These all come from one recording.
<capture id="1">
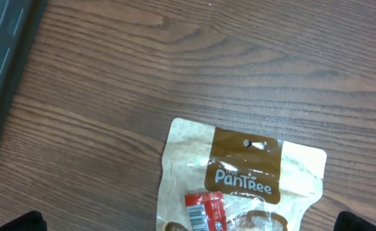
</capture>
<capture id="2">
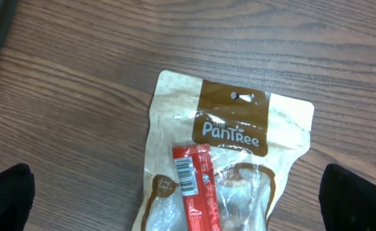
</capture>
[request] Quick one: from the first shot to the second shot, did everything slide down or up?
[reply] up
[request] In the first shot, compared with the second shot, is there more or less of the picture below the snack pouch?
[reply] less
